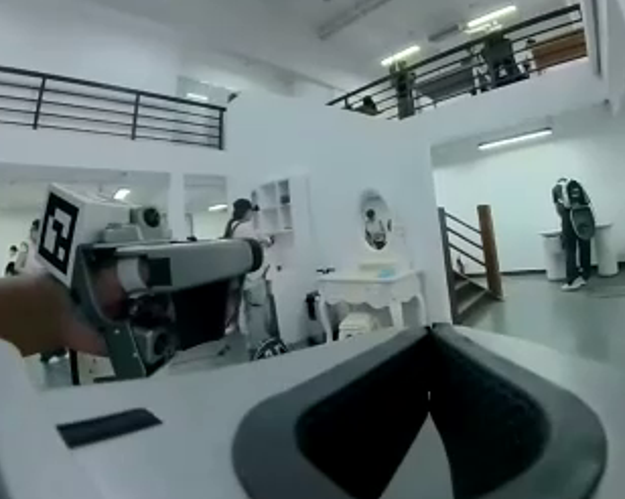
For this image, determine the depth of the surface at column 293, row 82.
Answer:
657.2 cm.
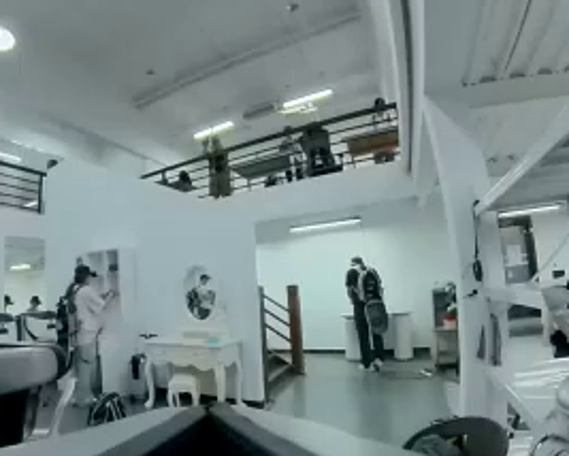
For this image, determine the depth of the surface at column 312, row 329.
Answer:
560.3 cm.
